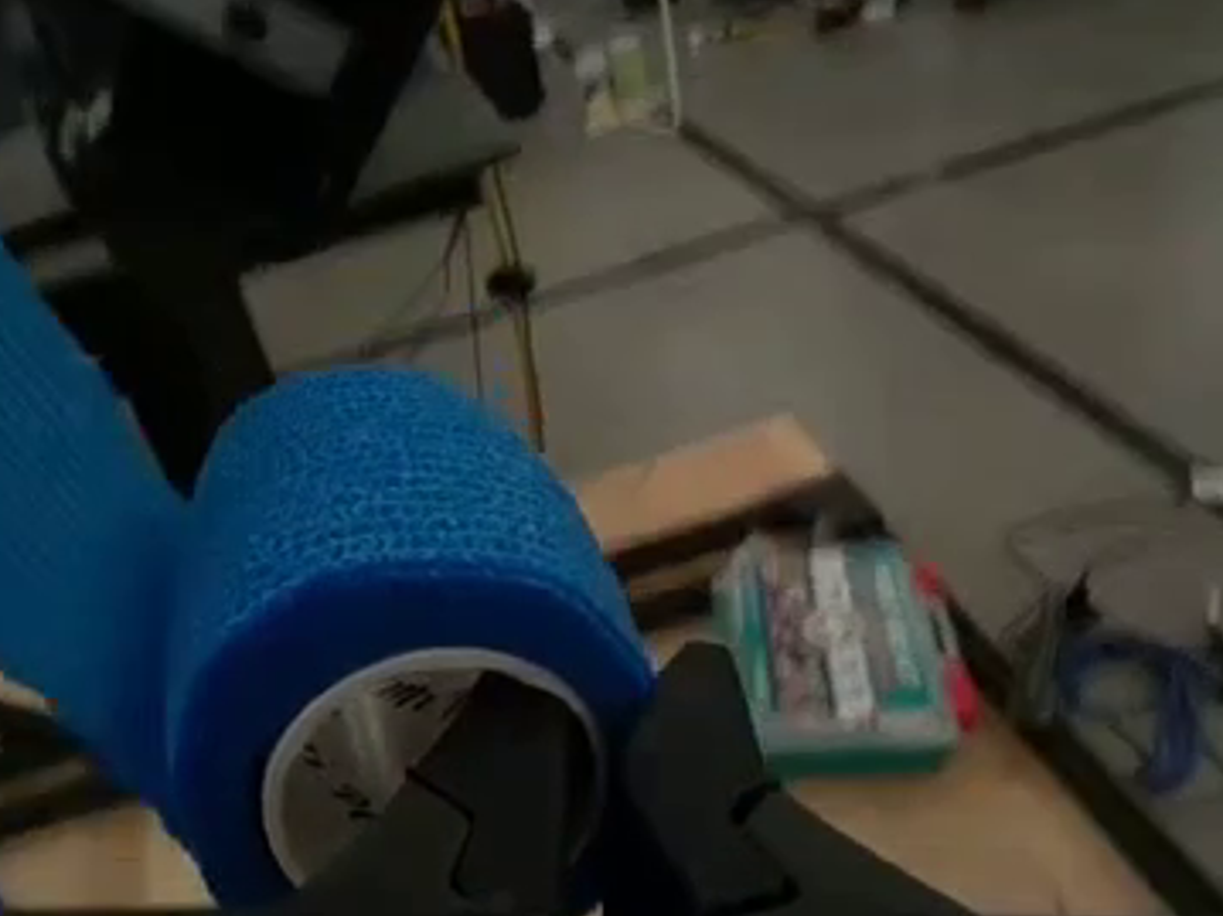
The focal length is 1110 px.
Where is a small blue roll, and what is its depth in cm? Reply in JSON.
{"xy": [390, 532], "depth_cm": 9.6}
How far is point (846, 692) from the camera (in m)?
0.617
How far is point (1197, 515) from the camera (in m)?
1.784
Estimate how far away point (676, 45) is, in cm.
426.7
